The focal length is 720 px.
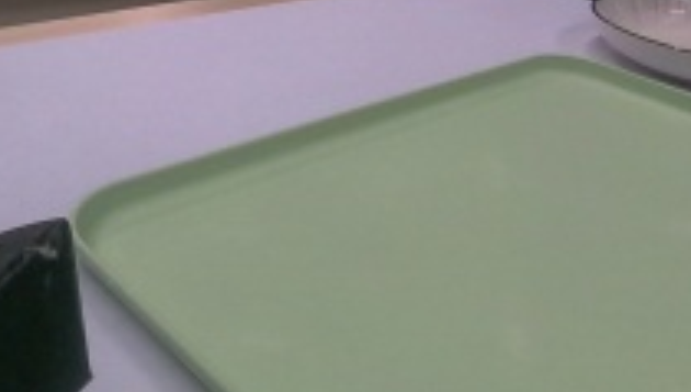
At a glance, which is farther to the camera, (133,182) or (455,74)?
(455,74)

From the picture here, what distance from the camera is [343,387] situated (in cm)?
22.5

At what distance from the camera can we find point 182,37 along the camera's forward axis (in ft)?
1.659

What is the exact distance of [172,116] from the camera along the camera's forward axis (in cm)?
39.2

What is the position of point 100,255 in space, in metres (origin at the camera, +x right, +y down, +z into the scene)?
(-0.094, 0.023, 0.275)

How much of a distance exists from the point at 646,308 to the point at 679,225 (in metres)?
0.074

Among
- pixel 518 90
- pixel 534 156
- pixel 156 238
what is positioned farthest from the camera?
pixel 518 90

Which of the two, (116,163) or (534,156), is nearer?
(116,163)

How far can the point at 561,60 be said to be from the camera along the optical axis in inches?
19.43

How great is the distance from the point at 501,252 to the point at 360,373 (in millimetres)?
96

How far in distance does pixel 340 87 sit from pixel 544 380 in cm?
26.0

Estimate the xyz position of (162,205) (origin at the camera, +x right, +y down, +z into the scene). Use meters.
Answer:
(-0.078, 0.004, 0.307)

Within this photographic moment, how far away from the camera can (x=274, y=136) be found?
35.1 centimetres

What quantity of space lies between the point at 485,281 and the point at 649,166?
6.09 inches

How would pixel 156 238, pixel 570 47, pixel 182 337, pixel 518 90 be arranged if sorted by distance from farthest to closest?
pixel 570 47, pixel 518 90, pixel 156 238, pixel 182 337

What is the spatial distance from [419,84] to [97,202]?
24.2 centimetres

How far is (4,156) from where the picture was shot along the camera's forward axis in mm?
338

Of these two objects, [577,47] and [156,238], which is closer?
[156,238]

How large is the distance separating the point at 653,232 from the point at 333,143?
159 millimetres

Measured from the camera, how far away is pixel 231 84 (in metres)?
0.439

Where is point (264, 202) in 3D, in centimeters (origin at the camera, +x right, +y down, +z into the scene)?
(-3.6, 0.3, 31.7)

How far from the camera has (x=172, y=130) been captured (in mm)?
379

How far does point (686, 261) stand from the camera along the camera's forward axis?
30.3cm
